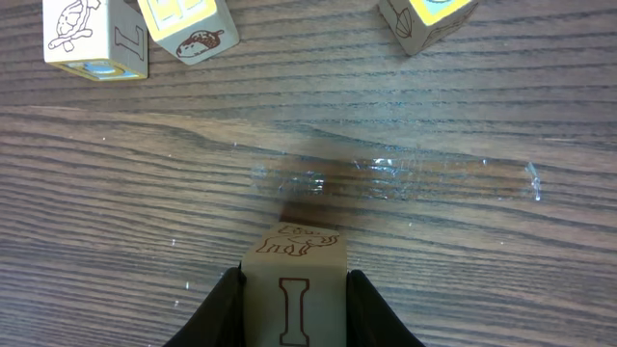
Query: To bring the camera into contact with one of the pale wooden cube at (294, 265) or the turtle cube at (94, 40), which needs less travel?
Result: The pale wooden cube.
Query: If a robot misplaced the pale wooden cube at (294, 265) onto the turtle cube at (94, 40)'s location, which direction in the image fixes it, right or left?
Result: Right.
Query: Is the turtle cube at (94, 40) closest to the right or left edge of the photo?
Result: Left.
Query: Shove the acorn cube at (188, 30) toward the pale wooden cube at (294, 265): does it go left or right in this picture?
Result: Right.
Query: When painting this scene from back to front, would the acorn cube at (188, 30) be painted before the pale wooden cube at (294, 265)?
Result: Yes.
